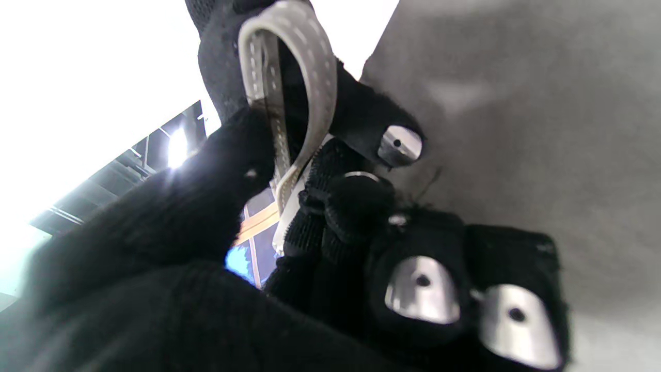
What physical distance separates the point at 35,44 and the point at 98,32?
15.0 cm

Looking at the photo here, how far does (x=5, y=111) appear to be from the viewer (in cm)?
80.4

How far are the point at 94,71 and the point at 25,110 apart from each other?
9.19 inches

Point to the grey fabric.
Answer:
(542, 114)

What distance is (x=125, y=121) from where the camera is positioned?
102.0cm

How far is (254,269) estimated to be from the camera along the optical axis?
2.237 ft

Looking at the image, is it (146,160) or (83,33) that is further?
(146,160)

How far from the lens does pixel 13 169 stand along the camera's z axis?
3.046ft

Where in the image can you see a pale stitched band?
[321, 77]

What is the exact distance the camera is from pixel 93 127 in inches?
38.39

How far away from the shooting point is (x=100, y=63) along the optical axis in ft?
2.778

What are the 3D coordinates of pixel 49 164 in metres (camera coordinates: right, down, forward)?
(-0.991, -0.086, 0.983)

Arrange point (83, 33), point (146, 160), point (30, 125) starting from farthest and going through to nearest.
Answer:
point (146, 160)
point (30, 125)
point (83, 33)

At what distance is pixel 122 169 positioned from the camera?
303.8 cm

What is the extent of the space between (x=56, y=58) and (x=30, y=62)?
61mm

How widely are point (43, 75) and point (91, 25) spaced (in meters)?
0.206

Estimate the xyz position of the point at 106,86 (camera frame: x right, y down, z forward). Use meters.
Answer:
(-0.720, -0.332, 0.901)

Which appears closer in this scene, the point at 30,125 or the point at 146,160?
the point at 30,125

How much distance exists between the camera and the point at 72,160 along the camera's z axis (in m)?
1.020
